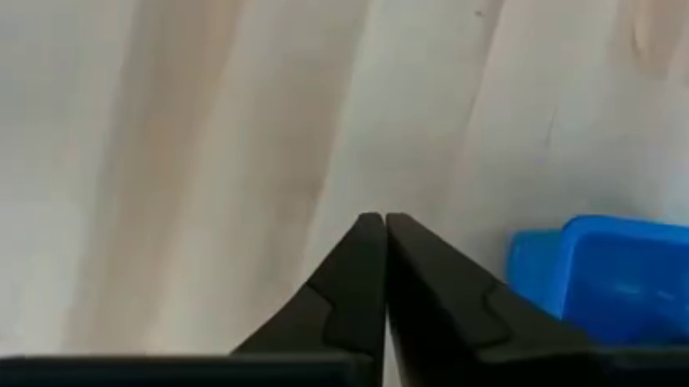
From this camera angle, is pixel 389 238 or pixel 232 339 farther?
pixel 232 339

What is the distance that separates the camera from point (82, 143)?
0.187 meters

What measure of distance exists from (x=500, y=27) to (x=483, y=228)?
0.246 ft

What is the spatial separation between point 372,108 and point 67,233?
0.116m

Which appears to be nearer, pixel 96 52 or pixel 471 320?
pixel 471 320

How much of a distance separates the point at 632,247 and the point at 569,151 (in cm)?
4.3

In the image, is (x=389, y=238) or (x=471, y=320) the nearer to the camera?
(x=471, y=320)

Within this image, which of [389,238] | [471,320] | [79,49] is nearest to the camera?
[471,320]

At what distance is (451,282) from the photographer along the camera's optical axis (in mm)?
77

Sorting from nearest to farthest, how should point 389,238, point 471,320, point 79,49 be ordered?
point 471,320, point 389,238, point 79,49

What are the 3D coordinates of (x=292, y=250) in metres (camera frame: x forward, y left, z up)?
(0.200, 0.019, -0.020)

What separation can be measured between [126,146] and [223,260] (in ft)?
0.172

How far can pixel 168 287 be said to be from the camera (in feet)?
0.645

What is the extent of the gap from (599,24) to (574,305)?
10.7 centimetres

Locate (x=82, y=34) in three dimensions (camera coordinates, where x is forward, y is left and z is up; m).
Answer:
(0.182, 0.090, 0.055)

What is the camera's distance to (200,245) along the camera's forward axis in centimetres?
19.6

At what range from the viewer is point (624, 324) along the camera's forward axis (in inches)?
8.37

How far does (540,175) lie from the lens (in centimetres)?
20.6

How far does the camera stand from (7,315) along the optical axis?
0.630 feet

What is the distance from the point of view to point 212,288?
19.8 cm

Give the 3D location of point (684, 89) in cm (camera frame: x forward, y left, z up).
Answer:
(20.8, -13.2, 4.0)

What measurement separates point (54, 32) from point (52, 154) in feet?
0.137

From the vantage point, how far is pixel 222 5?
18.6cm
